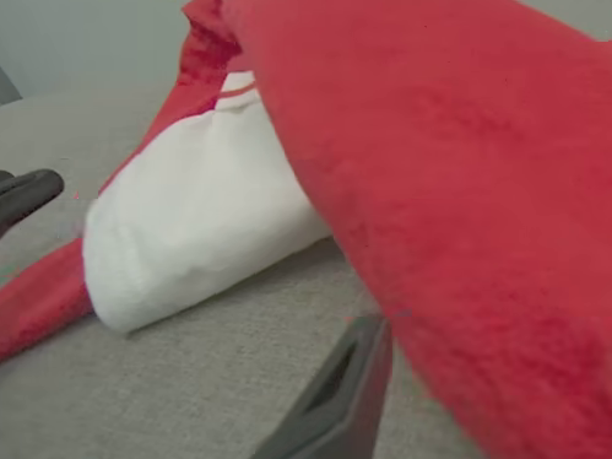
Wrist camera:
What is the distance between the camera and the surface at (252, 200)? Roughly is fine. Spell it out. Two hundred fifteen millimetres.
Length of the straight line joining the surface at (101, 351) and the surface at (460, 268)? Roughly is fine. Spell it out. One hundred forty-six millimetres.
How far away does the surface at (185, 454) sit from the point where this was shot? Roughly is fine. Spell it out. One hundred seventy-four millimetres.
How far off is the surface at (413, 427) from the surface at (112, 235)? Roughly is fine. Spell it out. One hundred thirty-one millimetres.
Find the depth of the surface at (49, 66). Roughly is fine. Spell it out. One thousand twenty-nine millimetres.
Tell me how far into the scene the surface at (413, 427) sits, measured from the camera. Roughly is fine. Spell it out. One hundred forty-six millimetres.
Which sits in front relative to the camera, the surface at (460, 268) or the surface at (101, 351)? The surface at (460, 268).
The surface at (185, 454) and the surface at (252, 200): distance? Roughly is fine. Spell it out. Eighty-three millimetres.
